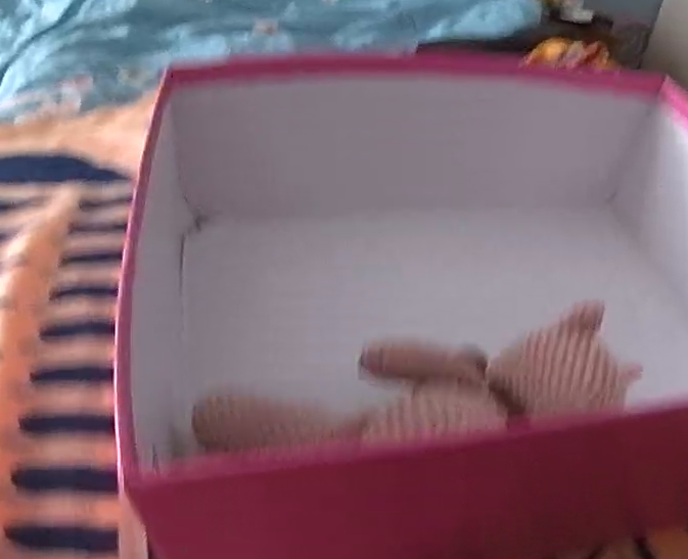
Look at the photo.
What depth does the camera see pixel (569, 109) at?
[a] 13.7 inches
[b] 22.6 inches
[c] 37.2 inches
a

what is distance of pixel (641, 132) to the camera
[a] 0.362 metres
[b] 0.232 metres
a

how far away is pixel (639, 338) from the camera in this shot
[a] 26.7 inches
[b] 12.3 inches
b

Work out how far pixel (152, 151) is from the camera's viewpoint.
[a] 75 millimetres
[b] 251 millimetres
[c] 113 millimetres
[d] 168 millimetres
b

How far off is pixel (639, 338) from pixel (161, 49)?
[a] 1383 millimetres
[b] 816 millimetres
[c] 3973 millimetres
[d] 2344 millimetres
b

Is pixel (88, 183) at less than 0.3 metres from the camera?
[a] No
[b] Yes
a

